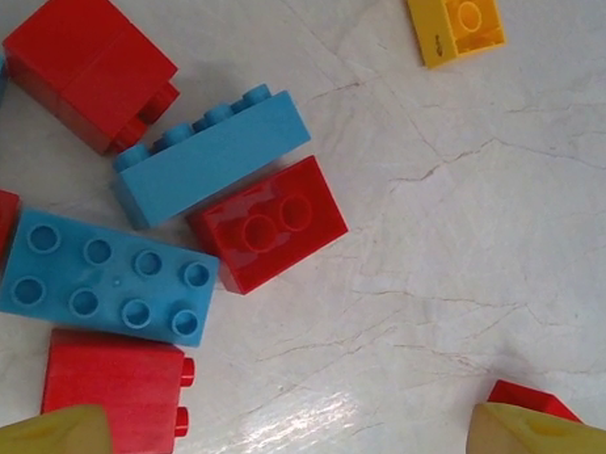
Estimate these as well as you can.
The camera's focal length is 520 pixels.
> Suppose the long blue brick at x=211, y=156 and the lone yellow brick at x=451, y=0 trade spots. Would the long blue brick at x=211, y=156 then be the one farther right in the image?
yes
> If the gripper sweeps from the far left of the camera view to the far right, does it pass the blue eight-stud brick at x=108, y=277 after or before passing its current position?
before
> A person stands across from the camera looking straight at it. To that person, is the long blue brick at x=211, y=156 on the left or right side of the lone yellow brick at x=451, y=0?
right
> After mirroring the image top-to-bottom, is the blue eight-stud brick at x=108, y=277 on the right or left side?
left
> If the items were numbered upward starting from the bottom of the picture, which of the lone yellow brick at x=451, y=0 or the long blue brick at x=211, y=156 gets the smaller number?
the long blue brick
